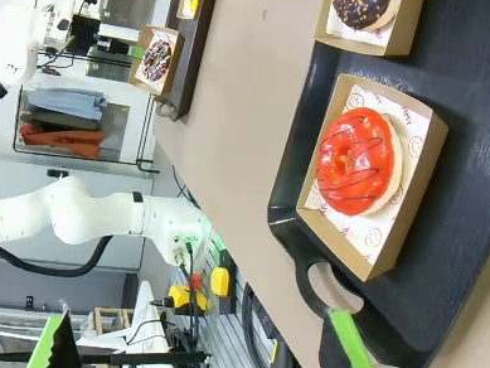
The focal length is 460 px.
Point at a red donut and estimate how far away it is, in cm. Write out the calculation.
Location: (357, 164)
Endpoints: (345, 215), (367, 108)
Apparent span = √((367 - 345)² + (215 - 108)²) = 109 px
Actual span ≈ 9.1 cm
Depth = focal length · actual span / apparent span = 460 · 9.1 / 109 = 38.4 cm
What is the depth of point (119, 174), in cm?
474.8
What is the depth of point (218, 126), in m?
0.79
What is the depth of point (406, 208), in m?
0.33
